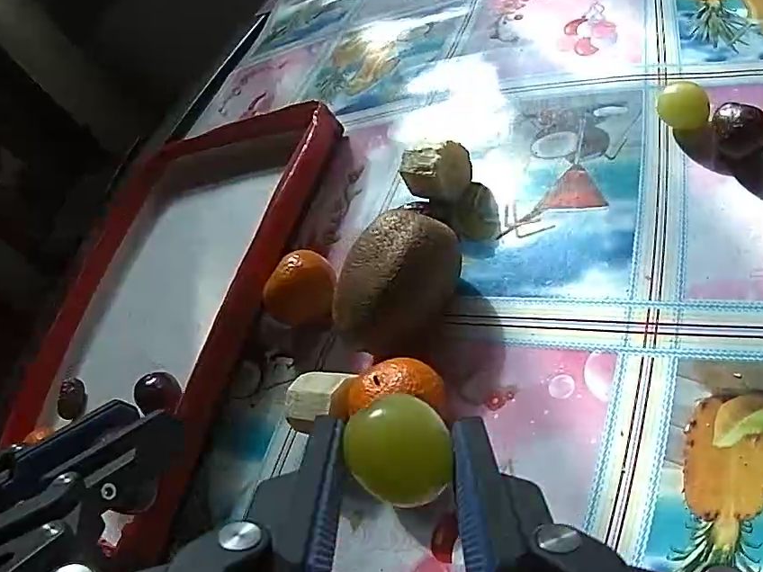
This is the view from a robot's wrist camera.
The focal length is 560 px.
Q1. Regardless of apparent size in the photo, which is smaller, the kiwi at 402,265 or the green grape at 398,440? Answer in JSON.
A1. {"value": "green grape"}

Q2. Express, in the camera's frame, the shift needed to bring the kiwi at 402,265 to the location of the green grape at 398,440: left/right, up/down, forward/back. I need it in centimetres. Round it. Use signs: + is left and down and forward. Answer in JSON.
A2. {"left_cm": 0, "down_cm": 4, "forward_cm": -10}

